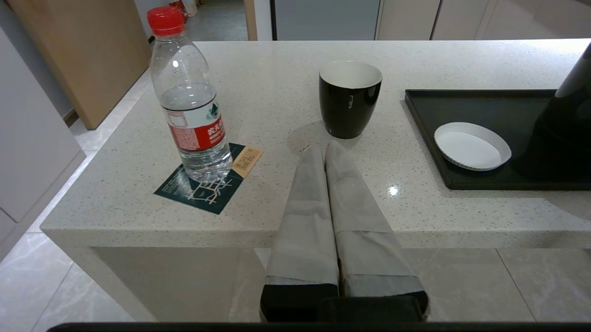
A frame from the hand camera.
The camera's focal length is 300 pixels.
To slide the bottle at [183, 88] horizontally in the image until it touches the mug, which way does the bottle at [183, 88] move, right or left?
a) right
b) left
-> a
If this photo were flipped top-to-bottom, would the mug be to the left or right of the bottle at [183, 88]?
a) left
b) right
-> b
